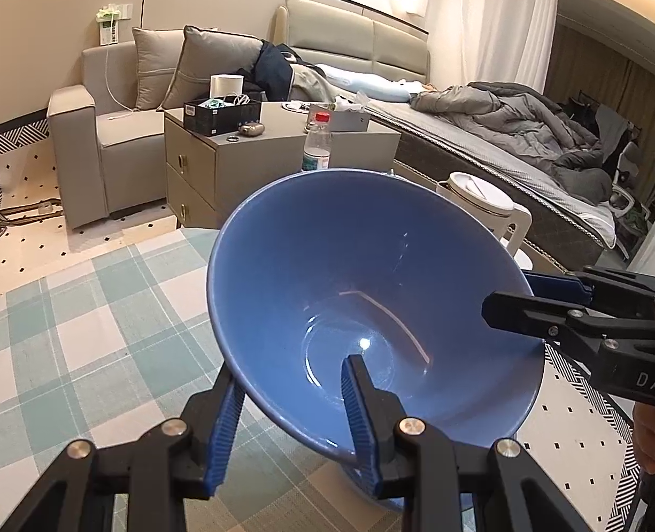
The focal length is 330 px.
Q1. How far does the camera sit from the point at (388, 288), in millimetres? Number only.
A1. 205

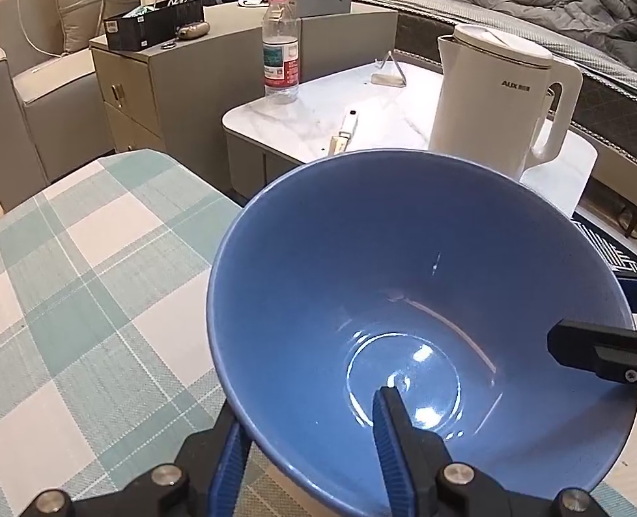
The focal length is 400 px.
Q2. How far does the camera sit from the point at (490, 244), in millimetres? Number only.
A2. 184

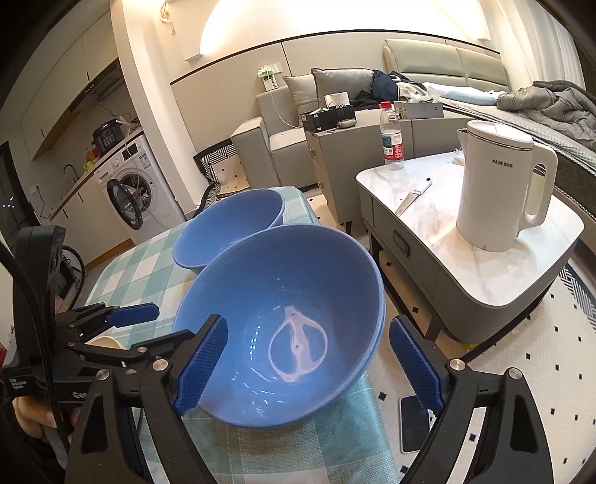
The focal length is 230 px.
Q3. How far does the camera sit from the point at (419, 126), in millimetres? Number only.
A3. 658

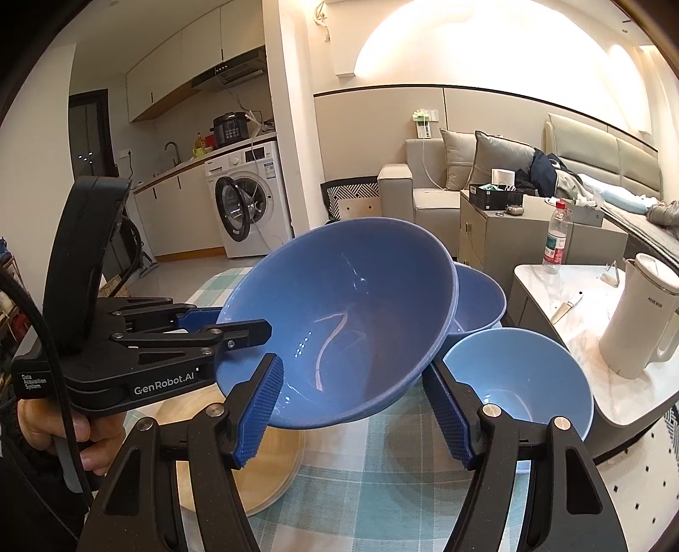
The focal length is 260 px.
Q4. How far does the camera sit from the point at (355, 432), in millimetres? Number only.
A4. 249

